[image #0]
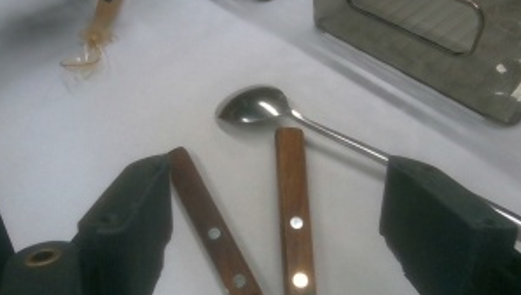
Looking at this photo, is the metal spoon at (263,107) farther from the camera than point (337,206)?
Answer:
yes
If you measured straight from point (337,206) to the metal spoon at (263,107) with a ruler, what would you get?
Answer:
0.076 meters
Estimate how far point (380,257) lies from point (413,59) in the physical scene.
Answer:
0.122 meters
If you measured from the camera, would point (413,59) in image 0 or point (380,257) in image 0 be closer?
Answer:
point (380,257) in image 0
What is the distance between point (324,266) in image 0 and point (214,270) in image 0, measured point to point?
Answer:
0.052 meters
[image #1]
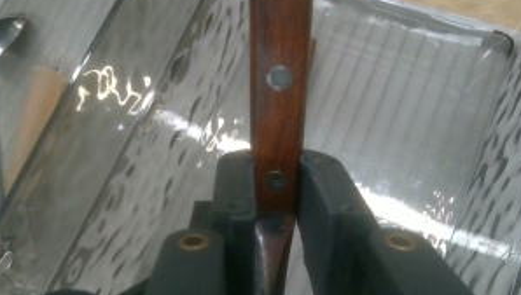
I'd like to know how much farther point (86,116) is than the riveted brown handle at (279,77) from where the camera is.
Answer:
0.099 meters
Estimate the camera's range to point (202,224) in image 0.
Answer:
0.186 meters
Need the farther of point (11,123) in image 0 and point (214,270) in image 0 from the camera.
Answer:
point (11,123) in image 0
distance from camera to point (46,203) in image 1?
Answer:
0.172 meters
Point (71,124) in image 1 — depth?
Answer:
0.169 meters
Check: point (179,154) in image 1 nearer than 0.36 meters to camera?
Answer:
yes
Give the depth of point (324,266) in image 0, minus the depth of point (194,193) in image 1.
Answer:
-0.046 meters
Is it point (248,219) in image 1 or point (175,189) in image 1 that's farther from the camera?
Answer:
point (175,189) in image 1
